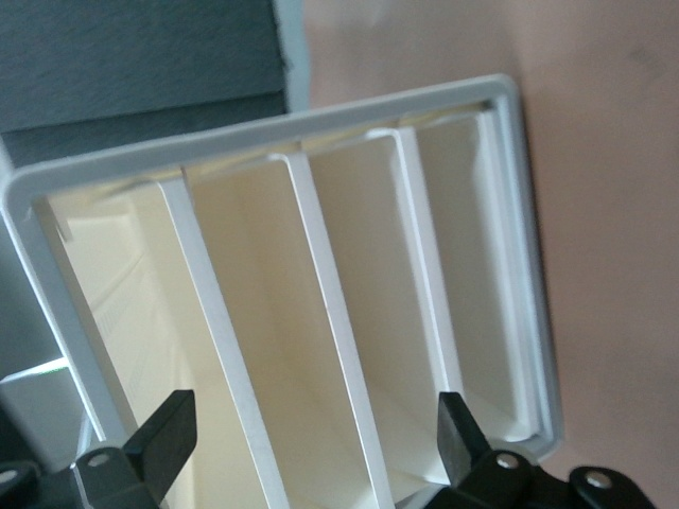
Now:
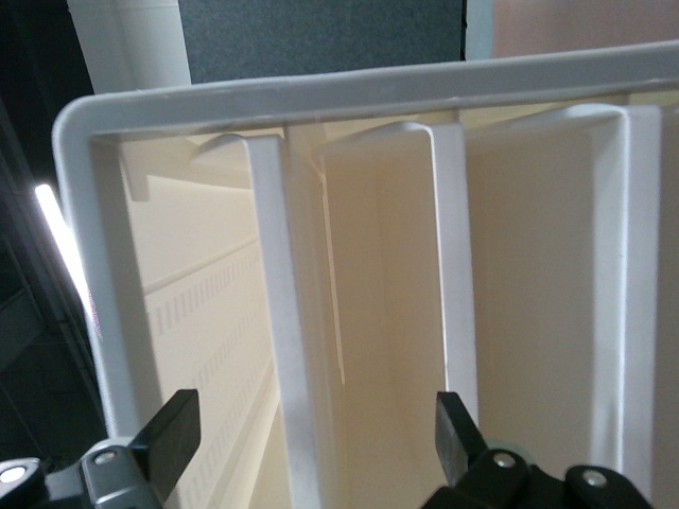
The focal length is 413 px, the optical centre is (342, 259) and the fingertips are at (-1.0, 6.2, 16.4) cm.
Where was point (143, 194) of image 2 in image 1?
[69, 235]
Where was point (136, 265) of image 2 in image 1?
[81, 290]
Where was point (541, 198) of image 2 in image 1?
[364, 189]
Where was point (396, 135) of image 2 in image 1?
[263, 163]
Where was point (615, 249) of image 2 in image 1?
[412, 227]
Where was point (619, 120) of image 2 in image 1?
[395, 138]
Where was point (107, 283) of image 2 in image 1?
[70, 306]
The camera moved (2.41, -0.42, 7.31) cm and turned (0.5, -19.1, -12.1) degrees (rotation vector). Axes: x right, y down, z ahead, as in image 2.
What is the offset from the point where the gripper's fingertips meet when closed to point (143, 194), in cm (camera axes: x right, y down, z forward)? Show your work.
Same point in image 1: (69, 235)
Lens distortion: small
With the camera's turn undone = (69, 235) rotated by (-0.5, 19.1, 12.1) degrees = (244, 206)
Disparity in x = 244 - 143 = 101 px
Pixels from centre = 244 - 342 = -98 px
Depth = (focal length × move right - pixels from centre × move ahead) / disparity = (413 × 2.41 - (-98) × 7.31) / 101 = (995.33 - (-716.38)) / 101 = 1711.71 / 101 = 16.9 cm
Right of the camera = (x - centre x) × depth / focal length = (143 - 342) × 16.9 / 413 = -8.1 cm
Down from the camera = (y - centre y) × depth / focal length = (194 - 259) × 16.9 / 413 = -2.7 cm
From the fingertips = (right, down, depth) - fingertips = (-8.1, -2.7, 16.9) - (-1.0, 6.2, 16.4) = (-7.1, -8.9, 0.5) cm
Between the fingers? no
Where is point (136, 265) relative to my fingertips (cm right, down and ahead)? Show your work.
Same point in image 1: (81, 290)
Lens distortion: small
With the camera's turn undone = (81, 290) rotated by (-0.5, 19.1, 12.1) degrees = (243, 255)
Disparity in x = 243 - 136 = 107 px
Pixels from centre = 243 - 342 = -99 px
Depth = (focal length × move right - pixels from centre × move ahead) / disparity = (413 × 2.41 - (-99) × 7.31) / 107 = (995.33 - (-723.69)) / 107 = 1719.02 / 107 = 16.1 cm
Right of the camera = (x - centre x) × depth / focal length = (136 - 342) × 16.1 / 413 = -8.0 cm
Down from the camera = (y - centre y) × depth / focal length = (265 - 259) × 16.1 / 413 = 0.2 cm
From the fingertips = (right, down, depth) - fingertips = (-8.0, 0.2, 16.1) - (-1.0, 6.2, 16.4) = (-7.0, -6.0, -0.3) cm
Between the fingers? no
